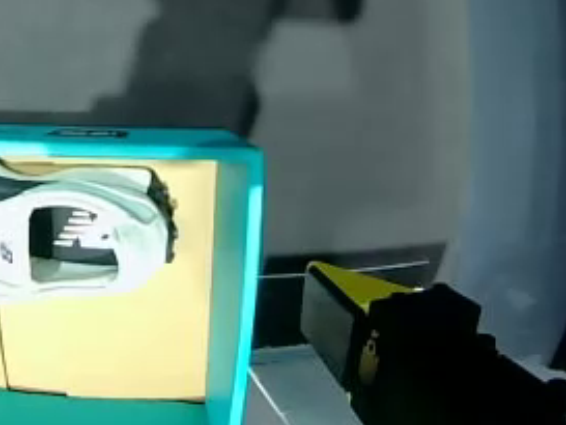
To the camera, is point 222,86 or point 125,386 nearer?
point 222,86

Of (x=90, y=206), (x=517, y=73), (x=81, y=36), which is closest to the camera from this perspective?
(x=90, y=206)

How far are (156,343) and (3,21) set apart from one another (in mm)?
339

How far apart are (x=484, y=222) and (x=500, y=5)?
0.252 metres

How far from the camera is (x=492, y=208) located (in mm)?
497

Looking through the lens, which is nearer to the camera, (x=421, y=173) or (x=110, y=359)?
(x=110, y=359)

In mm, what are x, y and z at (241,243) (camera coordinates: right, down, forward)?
(-26, 20, 285)

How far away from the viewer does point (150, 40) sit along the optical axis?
0.340m

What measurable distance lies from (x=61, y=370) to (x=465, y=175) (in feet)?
1.560

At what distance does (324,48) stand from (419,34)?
112 millimetres

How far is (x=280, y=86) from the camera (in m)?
0.383

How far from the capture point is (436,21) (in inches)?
16.30

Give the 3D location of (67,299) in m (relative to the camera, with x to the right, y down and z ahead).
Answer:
(-0.197, 0.091, 0.378)

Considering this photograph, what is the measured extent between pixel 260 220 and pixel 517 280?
0.457 m

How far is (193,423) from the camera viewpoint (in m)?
0.407

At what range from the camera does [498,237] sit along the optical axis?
1.680ft

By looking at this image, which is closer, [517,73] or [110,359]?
[110,359]

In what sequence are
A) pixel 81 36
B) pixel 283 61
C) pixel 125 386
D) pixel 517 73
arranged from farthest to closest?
pixel 517 73 → pixel 125 386 → pixel 283 61 → pixel 81 36

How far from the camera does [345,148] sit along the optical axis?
41.6cm

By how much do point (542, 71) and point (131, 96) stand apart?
0.494 meters

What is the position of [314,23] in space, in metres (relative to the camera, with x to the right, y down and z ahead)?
(0.034, -0.169, 0.377)

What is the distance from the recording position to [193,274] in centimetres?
40.5

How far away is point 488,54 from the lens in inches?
17.51
